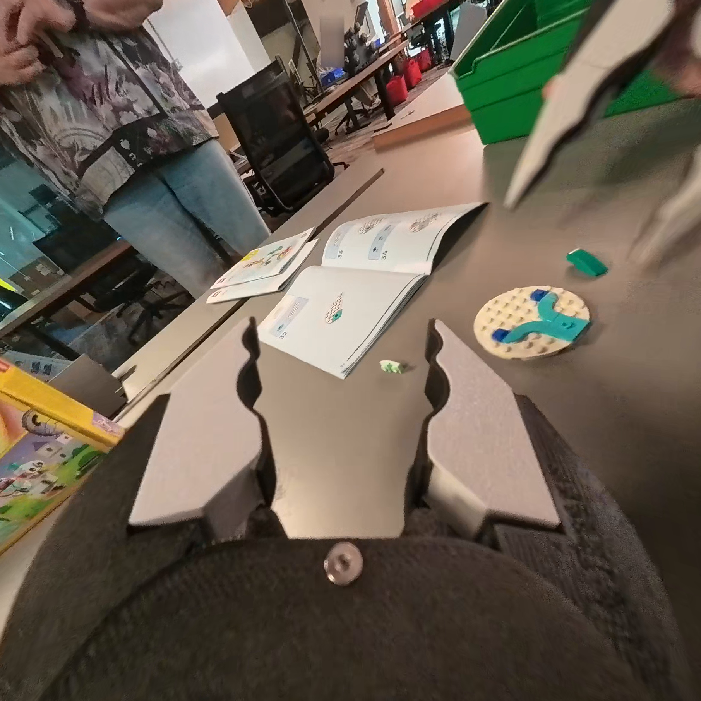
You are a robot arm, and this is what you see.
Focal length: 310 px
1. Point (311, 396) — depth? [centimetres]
25.3 centimetres
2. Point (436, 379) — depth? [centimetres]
10.5 centimetres
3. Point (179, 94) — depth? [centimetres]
83.1 centimetres
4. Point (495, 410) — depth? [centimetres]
8.5 centimetres
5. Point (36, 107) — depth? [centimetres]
66.0 centimetres
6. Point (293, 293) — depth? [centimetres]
37.9 centimetres
